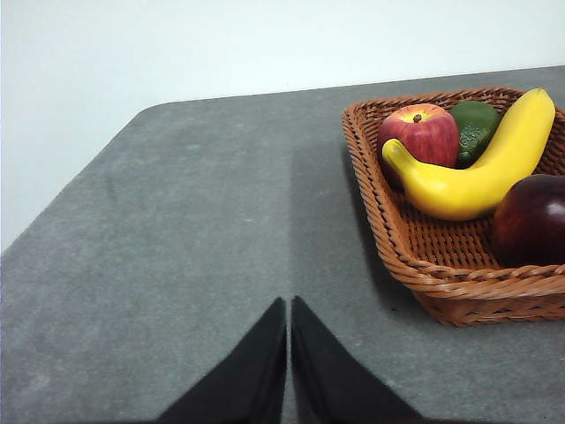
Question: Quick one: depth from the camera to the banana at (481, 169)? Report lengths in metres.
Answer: From the viewpoint of this photo, the banana at (481, 169) is 0.309 m away.

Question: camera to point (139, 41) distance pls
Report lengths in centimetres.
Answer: Point (139, 41) is at a depth of 66.2 cm.

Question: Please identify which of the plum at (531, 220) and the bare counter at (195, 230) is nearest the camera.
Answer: Between the plum at (531, 220) and the bare counter at (195, 230), the one more in the foreground is the plum.

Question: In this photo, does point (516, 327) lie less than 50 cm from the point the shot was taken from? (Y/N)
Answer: Y

